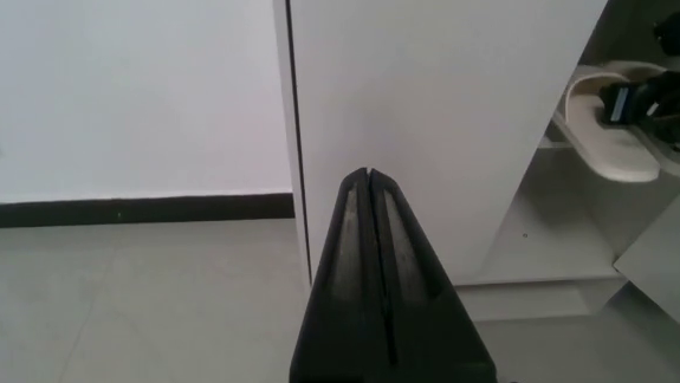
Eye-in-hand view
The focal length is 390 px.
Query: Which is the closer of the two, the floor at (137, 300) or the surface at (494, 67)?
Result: The surface at (494, 67)
